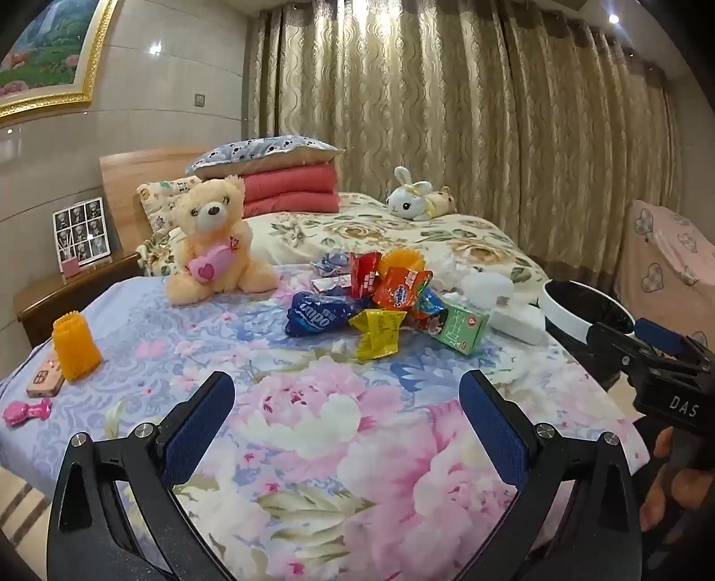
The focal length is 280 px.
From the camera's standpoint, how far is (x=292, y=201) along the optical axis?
3.164ft

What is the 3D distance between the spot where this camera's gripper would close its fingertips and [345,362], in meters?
0.164

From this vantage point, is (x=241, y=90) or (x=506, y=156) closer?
(x=506, y=156)

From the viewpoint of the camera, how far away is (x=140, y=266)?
2.663 ft

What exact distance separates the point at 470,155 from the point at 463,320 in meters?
1.561

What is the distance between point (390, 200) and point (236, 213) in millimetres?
678

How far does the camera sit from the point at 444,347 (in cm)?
30.8

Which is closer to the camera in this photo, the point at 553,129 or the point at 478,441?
the point at 478,441

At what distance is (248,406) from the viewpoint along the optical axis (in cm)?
22.8

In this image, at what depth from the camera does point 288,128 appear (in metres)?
1.635

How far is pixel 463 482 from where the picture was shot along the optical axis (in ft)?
0.492

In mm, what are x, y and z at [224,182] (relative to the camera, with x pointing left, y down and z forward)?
(209, -194, 422)

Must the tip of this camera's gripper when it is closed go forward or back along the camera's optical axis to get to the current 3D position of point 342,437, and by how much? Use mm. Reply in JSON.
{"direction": "forward", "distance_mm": 70}

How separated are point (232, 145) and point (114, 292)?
0.719 m

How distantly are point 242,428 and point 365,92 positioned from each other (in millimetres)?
1870

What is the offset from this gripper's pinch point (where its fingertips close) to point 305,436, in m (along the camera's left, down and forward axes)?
(0.031, 0.081, 0.070)

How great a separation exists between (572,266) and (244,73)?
9.153ft

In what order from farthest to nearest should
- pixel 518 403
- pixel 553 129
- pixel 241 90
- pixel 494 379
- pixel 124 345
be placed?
pixel 241 90, pixel 553 129, pixel 124 345, pixel 494 379, pixel 518 403

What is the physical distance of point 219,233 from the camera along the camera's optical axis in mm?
412

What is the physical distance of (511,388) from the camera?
0.227 meters

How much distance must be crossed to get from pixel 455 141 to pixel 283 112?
116.2 cm

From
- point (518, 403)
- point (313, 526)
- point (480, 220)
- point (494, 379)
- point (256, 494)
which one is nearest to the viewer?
point (313, 526)

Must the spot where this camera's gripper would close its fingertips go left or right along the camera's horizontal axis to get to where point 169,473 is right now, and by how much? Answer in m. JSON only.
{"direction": "left", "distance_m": 0.049}

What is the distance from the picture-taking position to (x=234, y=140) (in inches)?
66.62

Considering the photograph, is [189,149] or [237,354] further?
[189,149]

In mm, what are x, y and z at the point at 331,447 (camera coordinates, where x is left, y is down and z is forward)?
(10, 120, 192)

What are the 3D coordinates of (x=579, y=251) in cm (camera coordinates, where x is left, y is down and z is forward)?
(-157.9, -28.2, 133.1)
